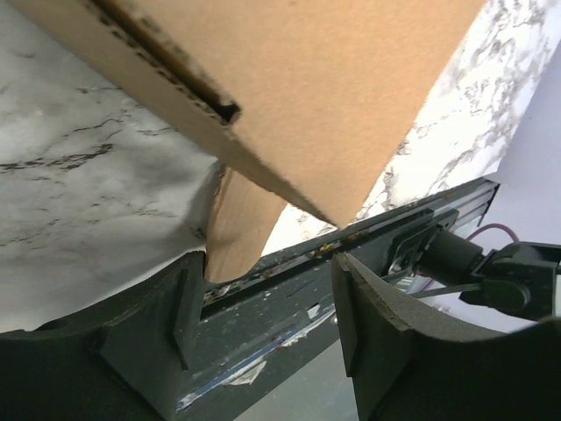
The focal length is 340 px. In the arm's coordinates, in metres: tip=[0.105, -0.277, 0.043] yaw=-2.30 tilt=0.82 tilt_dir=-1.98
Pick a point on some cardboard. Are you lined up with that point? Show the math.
Cardboard: pixel (302, 92)
Where the gripper would land if it went straight down: (237, 236)
Offset right in the picture ≈ -0.020 m, ignoring height (the point only appears right of the landing spot because of the viewpoint)
Offset up in the picture ≈ 0.083 m
Picture right, in the arm's axes = (cos(yaw), sin(yaw)) = (cos(-2.30), sin(-2.30)) = (-0.666, -0.746)
Picture up, in the arm's axes = (-sin(yaw), cos(yaw)) = (0.746, -0.666)
Move = offset right * picture right + offset up * picture up = -0.020 * (-0.666, -0.746) + 0.083 * (0.746, -0.666) = (0.075, -0.040) m
Goal = tip + move = (0.105, -0.277) + (0.075, -0.040) = (0.180, -0.317) m
Length of the move = sqrt(0.075^2 + (-0.040)^2) = 0.085 m
Lined up (within 0.02 m)? 0.085 >= 0.02, so no
